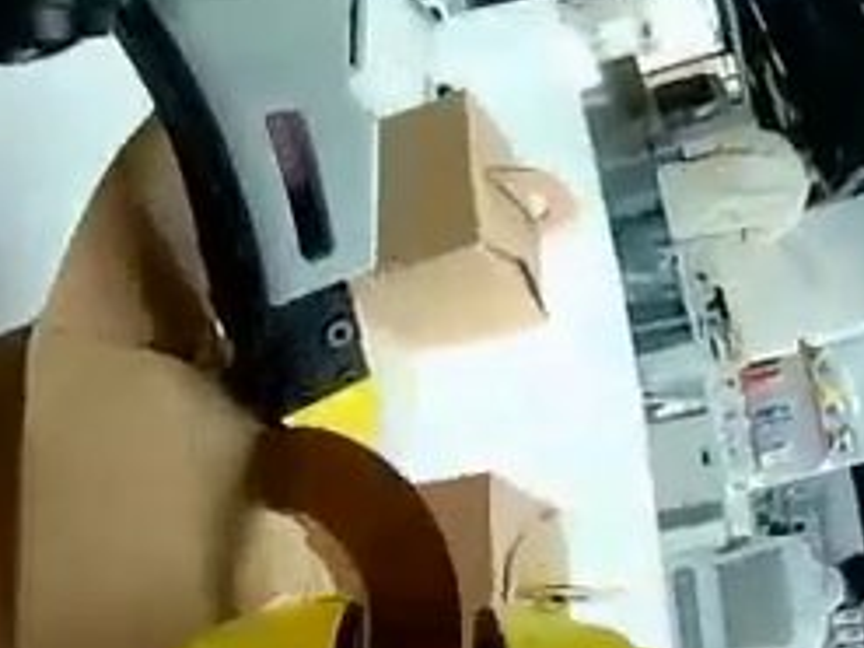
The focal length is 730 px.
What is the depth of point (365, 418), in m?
0.148
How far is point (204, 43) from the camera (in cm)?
10.7
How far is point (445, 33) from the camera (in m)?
0.658
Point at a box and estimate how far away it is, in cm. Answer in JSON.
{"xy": [463, 218], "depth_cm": 34.0}
